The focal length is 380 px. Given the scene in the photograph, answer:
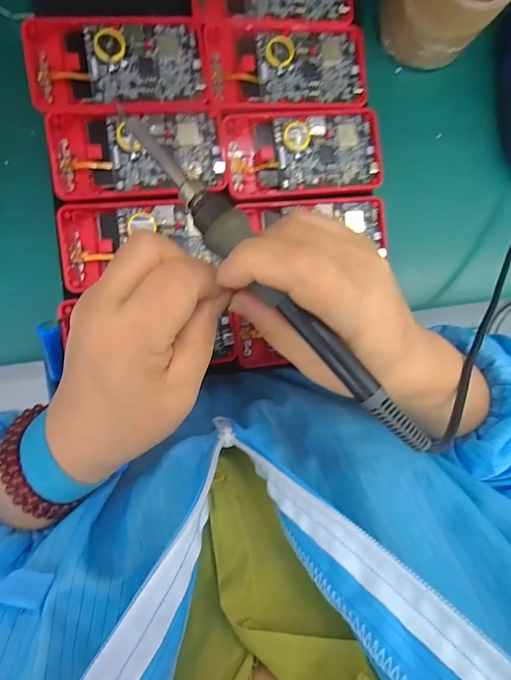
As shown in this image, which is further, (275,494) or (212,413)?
(212,413)

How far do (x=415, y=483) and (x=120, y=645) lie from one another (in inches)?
6.07

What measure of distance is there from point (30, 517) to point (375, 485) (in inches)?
7.13

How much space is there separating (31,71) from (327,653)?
0.38 m

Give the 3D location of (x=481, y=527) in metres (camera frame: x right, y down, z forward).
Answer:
(0.108, 0.090, 0.181)

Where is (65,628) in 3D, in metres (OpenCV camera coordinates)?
(-0.080, 0.121, 0.159)

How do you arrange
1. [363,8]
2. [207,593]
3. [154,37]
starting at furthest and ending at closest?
[363,8] > [154,37] > [207,593]

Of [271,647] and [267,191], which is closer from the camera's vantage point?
[271,647]

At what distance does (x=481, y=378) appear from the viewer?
24.9 cm

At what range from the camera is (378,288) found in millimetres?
169

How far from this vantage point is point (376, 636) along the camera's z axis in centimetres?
14.2

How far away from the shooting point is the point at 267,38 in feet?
0.94

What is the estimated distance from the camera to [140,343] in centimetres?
15.5

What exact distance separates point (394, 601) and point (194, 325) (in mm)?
141

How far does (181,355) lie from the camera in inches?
7.05

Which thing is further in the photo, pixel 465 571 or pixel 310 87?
pixel 310 87

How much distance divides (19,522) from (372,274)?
214 millimetres

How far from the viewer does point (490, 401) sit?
0.799 ft

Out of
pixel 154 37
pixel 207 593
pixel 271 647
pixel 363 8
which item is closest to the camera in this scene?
pixel 271 647

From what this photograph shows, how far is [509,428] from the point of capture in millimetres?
223

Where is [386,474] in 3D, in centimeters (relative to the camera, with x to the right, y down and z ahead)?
(7.2, 7.4, 20.8)

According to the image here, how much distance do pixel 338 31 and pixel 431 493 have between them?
1.108 feet

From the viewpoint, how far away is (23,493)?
0.621 feet
